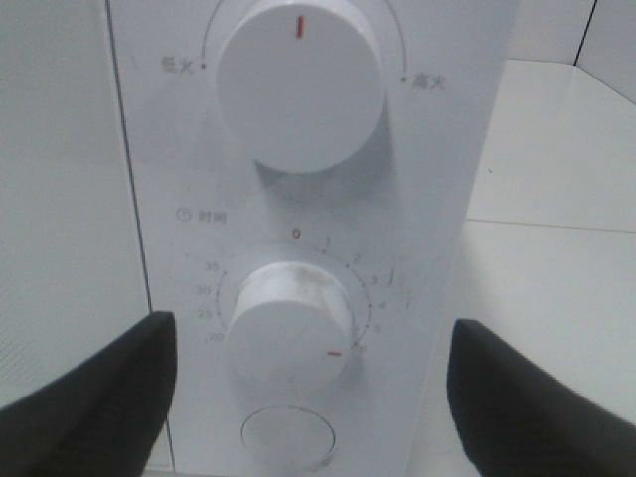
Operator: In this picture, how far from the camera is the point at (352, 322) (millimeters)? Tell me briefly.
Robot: The point at (352, 322) lies at roughly 148 mm from the camera.
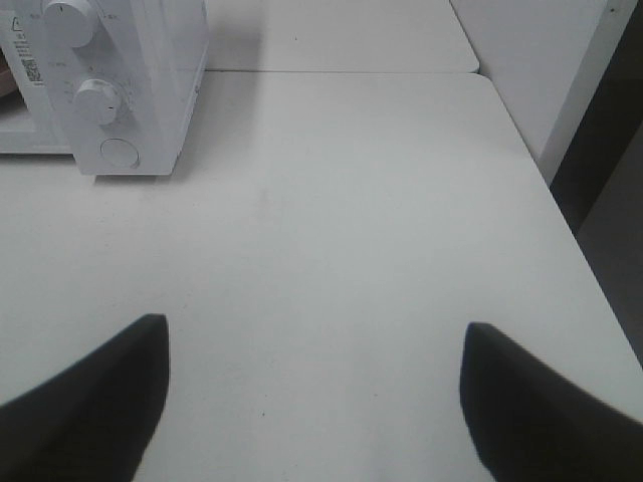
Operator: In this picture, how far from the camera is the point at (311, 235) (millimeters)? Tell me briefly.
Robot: The point at (311, 235) lies at roughly 485 mm from the camera.
